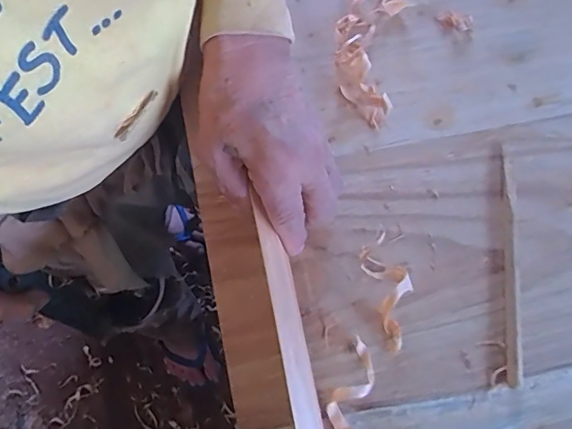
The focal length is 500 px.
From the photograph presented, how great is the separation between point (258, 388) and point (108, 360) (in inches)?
35.76

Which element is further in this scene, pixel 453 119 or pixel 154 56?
pixel 453 119

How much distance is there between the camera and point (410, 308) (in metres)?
0.398

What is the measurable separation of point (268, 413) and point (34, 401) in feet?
3.248

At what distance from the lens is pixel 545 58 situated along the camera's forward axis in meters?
0.453

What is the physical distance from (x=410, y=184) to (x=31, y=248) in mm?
339

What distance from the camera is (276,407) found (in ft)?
1.219

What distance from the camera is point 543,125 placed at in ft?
1.439

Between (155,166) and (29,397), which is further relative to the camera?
(29,397)

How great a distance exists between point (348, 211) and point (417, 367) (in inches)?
5.01

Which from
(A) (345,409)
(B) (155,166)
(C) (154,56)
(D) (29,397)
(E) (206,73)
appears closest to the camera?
(C) (154,56)

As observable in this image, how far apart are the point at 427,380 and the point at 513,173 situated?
7.00 inches

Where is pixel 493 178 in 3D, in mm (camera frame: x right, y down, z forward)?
(166, -30, 425)

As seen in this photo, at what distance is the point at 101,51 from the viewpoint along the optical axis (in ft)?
0.818

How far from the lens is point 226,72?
0.314m

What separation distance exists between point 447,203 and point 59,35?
0.314m

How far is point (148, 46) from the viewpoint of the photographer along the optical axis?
27.9 centimetres

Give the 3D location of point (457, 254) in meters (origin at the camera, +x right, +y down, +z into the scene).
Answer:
(0.132, 0.031, 0.409)

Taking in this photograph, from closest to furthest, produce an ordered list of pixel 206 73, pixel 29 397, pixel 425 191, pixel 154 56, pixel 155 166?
pixel 154 56 → pixel 206 73 → pixel 425 191 → pixel 155 166 → pixel 29 397

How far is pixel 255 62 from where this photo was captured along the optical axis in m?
0.320

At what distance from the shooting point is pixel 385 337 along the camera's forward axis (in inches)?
15.37

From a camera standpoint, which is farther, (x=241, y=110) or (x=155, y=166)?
(x=155, y=166)

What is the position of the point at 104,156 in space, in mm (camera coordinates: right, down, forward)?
(-125, -40, 334)
